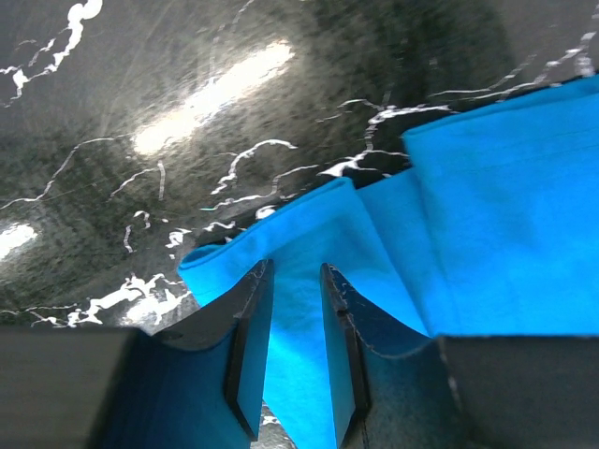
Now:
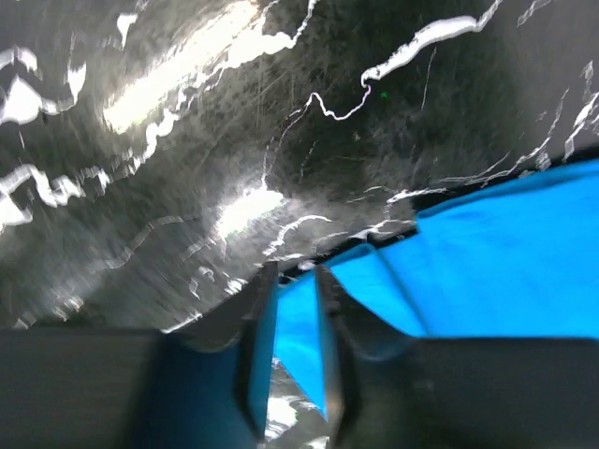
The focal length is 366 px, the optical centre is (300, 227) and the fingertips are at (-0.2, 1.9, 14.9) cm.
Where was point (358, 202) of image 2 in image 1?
[332, 121]
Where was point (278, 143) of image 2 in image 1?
[229, 33]
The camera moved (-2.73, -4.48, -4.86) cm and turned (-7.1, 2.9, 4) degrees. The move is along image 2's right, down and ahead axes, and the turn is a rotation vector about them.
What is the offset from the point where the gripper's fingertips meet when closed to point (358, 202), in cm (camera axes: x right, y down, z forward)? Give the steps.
Match in image 1: (332, 121)
Lens distortion: small
Without the rotation = (332, 121) rotated by (7.1, -2.9, -4) degrees = (305, 69)
Shift in y = 69 - 202 = -133 px
Pixels from centre = 69 - 227 = -158 px
Depth = (focal length * move down - pixels from centre * move ahead) / shift = (366 * (-4.48) - (-158) * (-4.86)) / (-133) = (-1639.68 - 767.88) / (-133) = -2407.56 / (-133) = 18.1 cm
Right of the camera = (x - centre x) * depth / focal length = (358 - 300) * 18.1 / 366 = 2.9 cm
Down from the camera = (y - centre y) * depth / focal length = (202 - 227) * 18.1 / 366 = -1.2 cm
Offset = (right, down, depth) - fingertips = (2.9, -1.2, 18.1) - (-0.2, 1.9, 14.9) = (3.1, -3.1, 3.2) cm
Would closing now pinch that exact spot? no
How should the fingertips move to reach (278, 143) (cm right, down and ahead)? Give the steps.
Match in image 1: (229, 33)
Lens distortion: small
Without the rotation = (229, 33) rotated by (7.1, -2.9, -4) degrees = (187, -26)
Shift in y = -26 - 143 = -169 px
Pixels from centre = -26 - 227 = -253 px
Depth = (focal length * move down - pixels from centre * move ahead) / shift = (366 * (-4.48) - (-253) * (-4.86)) / (-169) = (-1639.68 - 1229.58) / (-169) = -2869.26 / (-169) = 17.0 cm
Right of the camera = (x - centre x) * depth / focal length = (278 - 300) * 17.0 / 366 = -1.0 cm
Down from the camera = (y - centre y) * depth / focal length = (143 - 227) * 17.0 / 366 = -3.9 cm
Offset = (right, down, depth) - fingertips = (-1.0, -3.9, 17.0) - (-0.2, 1.9, 14.9) = (-0.8, -5.8, 2.1) cm
Would closing now pinch that exact spot? no
